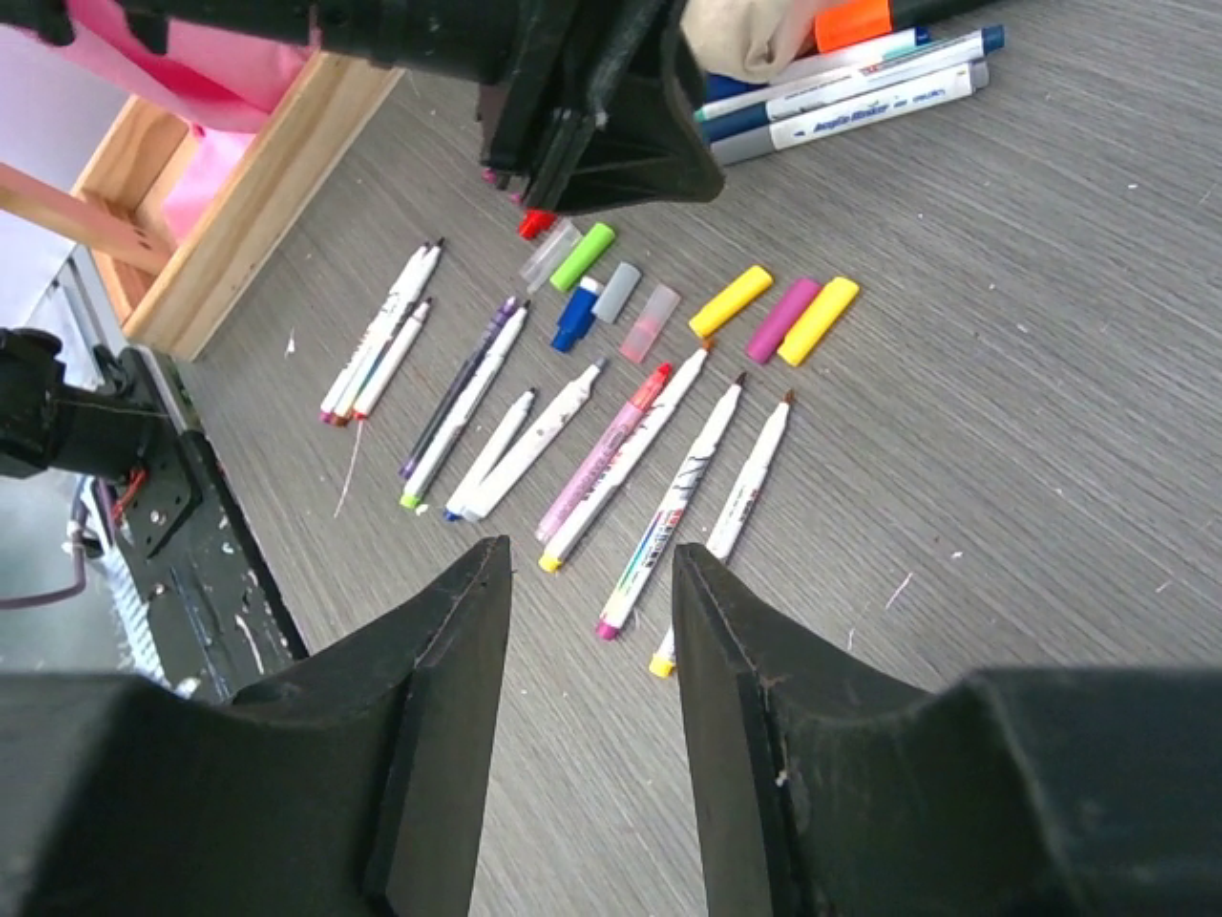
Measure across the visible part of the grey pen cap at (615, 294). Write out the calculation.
True size ≈ 3.2 cm
Edge pixels: (601, 320), (632, 265)
Size in pixels = √((632 − 601)² + (320 − 265)²) = 63 px
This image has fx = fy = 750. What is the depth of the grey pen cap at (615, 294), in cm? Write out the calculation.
Distance from the camera = focal length × true size / size in pixels = 750 × 3.2 / 63 = 38.1 cm
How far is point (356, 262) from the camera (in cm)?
51.1
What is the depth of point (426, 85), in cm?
51.8
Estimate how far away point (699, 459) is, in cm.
33.5
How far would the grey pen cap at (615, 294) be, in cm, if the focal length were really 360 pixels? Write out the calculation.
Distance from the camera = focal length × true size / size in pixels = 360 × 3.2 / 63 = 18.3 cm
